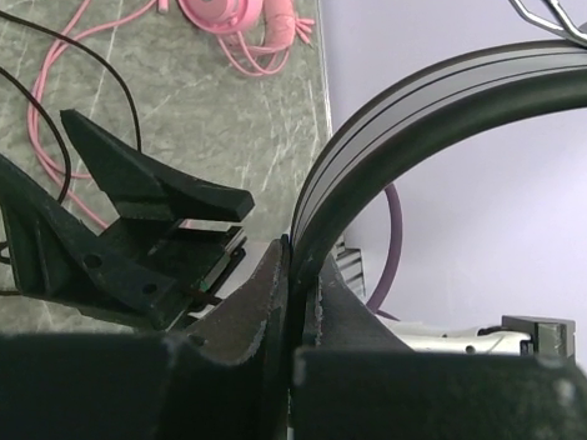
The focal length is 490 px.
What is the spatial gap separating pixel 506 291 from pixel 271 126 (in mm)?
470

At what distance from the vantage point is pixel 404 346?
0.080 meters

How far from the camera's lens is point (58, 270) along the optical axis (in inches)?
10.61

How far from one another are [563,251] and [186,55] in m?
0.621

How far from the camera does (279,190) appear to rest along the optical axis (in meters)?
0.741

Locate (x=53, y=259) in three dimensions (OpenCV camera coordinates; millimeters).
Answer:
(-127, 20, 267)

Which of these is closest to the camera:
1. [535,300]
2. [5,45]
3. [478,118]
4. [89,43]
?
[478,118]

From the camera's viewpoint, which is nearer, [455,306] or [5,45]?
[5,45]

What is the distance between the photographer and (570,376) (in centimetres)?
3.6

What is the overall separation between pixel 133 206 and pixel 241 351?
262mm

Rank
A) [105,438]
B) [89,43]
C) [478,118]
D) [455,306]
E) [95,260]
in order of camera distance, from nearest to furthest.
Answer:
[105,438]
[478,118]
[95,260]
[89,43]
[455,306]

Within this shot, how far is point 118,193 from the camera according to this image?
31.3 centimetres

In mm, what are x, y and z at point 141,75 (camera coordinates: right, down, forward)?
(-166, -158, 538)

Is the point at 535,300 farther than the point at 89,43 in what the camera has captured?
Yes

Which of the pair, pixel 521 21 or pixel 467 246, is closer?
pixel 521 21

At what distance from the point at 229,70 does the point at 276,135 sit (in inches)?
5.00

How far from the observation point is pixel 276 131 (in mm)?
736

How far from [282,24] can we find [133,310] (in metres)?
0.566

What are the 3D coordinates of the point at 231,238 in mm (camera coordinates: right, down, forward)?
(-36, 10, 290)

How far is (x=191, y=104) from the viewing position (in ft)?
1.960

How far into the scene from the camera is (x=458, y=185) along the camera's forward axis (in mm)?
812

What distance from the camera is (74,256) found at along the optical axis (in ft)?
0.813

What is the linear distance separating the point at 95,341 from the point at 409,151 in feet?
0.249
